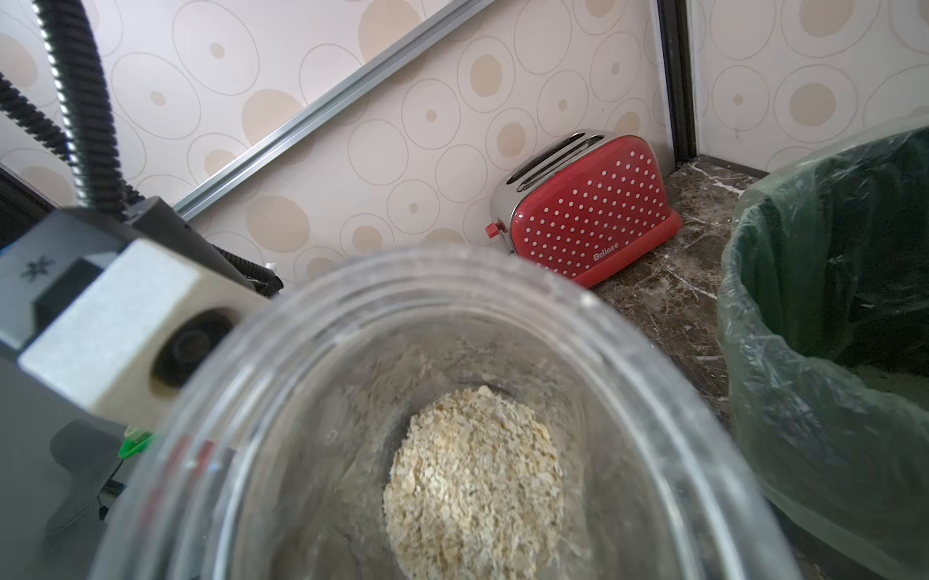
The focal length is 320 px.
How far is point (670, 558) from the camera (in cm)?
4.3
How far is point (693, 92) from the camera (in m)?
0.62
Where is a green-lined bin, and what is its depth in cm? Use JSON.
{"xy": [830, 327], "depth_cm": 26.9}
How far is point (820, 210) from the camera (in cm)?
21.7
